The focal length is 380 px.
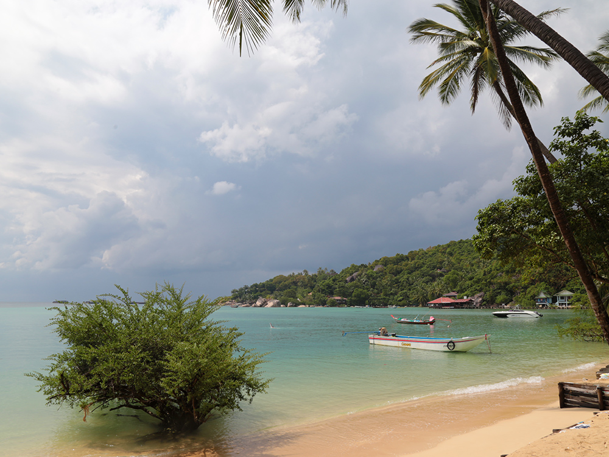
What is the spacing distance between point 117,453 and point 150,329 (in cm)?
239

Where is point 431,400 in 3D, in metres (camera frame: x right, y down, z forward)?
(3.93, 5.33, 11.74)

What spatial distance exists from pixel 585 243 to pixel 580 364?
1061 cm

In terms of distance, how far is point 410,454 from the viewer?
706 centimetres

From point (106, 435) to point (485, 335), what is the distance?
21.5 m

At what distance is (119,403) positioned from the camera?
10.2 meters

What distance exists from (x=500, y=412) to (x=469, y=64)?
12535mm

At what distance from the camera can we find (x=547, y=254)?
12.6 meters

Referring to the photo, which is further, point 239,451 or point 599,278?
point 599,278

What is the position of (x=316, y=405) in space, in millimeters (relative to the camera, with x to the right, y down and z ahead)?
(374, 5501, 11868)

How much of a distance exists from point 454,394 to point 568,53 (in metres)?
10.4

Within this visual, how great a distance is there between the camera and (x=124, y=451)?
25.5ft

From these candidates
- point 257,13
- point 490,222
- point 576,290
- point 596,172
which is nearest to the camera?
point 257,13

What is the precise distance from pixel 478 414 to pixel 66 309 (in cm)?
1031

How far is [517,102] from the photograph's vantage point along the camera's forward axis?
7.99 meters

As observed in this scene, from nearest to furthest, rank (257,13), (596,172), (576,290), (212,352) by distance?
(257,13), (212,352), (596,172), (576,290)

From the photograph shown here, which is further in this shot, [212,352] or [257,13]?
[212,352]

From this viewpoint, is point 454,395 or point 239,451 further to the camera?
point 454,395

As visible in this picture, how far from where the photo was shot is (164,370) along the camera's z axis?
799 centimetres

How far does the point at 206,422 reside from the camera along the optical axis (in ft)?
31.3

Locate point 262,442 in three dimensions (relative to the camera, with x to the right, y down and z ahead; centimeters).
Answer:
(-91, 467, 838)

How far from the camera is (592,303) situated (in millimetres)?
9571

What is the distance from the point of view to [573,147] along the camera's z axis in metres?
10.9
